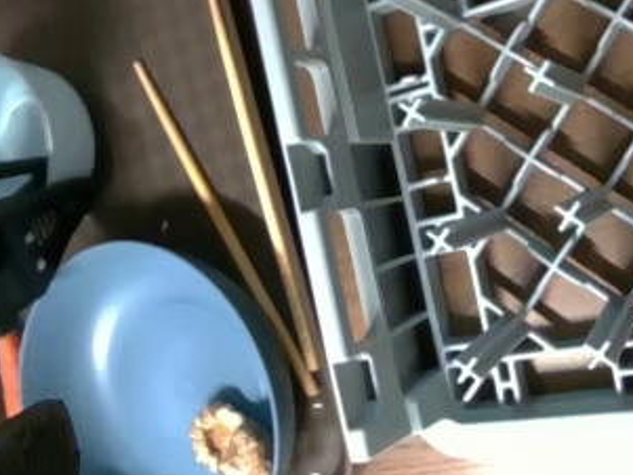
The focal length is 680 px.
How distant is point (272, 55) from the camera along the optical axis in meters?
0.293

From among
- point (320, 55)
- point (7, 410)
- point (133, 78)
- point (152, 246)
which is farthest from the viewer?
point (7, 410)

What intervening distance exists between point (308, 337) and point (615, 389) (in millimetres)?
176

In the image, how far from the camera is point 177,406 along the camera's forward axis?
476 millimetres

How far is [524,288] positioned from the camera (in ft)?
1.134

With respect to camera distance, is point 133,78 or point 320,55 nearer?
point 320,55

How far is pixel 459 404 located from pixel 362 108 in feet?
0.528

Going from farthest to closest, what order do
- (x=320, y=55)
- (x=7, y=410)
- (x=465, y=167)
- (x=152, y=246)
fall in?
(x=7, y=410)
(x=152, y=246)
(x=465, y=167)
(x=320, y=55)

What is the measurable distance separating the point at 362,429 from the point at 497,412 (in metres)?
0.086

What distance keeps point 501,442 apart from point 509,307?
6.8 centimetres

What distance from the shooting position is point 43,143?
1.515 feet

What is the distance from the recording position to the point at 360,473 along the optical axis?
41.4cm

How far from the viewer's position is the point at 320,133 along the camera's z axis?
311mm

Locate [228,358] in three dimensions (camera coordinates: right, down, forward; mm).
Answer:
(-53, 76, 448)

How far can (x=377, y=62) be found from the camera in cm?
35.5

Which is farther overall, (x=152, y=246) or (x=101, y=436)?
(x=101, y=436)

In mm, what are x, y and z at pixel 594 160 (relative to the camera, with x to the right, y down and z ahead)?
(137, -38, 319)

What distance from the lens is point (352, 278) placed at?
13.43 inches

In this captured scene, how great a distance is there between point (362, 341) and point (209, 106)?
0.643 ft

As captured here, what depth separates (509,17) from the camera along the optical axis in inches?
12.88

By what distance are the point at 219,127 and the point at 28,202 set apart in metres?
0.118

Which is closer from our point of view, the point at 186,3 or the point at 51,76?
the point at 186,3

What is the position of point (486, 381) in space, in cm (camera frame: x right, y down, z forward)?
(8.9, 7.5, 35.0)
